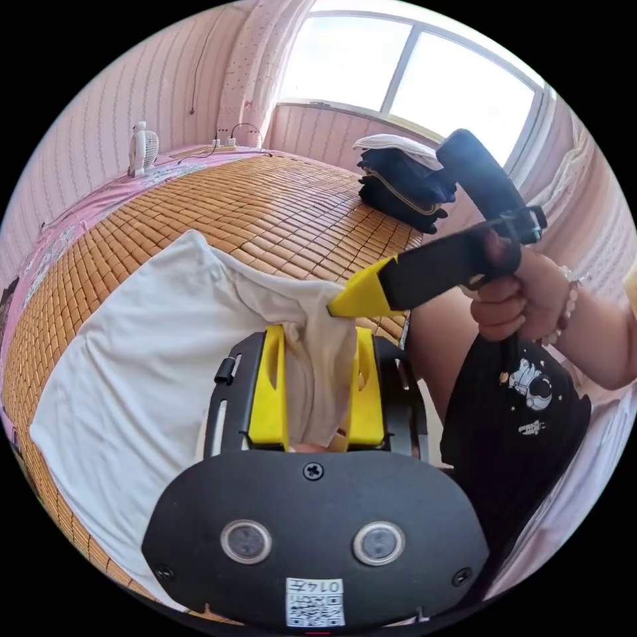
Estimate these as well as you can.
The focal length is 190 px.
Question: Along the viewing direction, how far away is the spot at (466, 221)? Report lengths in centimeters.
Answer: Roughly 106.6cm

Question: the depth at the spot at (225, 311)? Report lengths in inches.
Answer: Roughly 8.3in

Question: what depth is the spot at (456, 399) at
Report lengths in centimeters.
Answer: Roughly 21.9cm

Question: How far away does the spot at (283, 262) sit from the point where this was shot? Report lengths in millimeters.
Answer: Roughly 282mm

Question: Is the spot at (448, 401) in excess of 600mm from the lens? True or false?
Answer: False

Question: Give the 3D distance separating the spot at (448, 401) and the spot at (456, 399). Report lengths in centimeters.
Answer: Roughly 2.2cm

